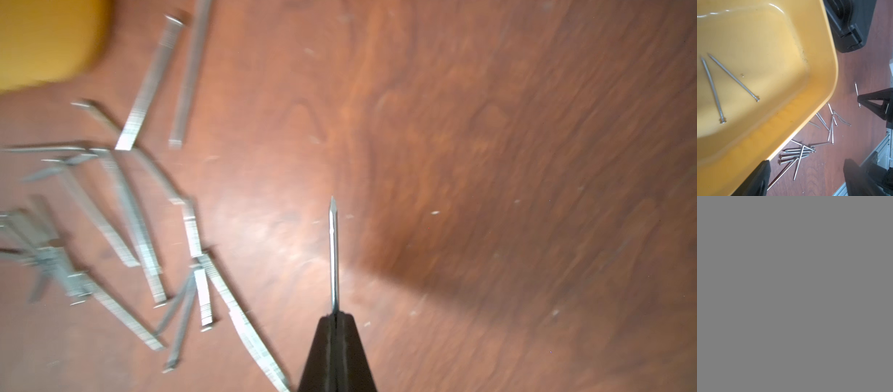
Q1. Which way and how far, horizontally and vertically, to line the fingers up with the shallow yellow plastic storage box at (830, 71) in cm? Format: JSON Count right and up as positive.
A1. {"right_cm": 3.7, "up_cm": 4.8}

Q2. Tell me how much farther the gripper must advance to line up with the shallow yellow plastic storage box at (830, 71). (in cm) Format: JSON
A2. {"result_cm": 12.0}

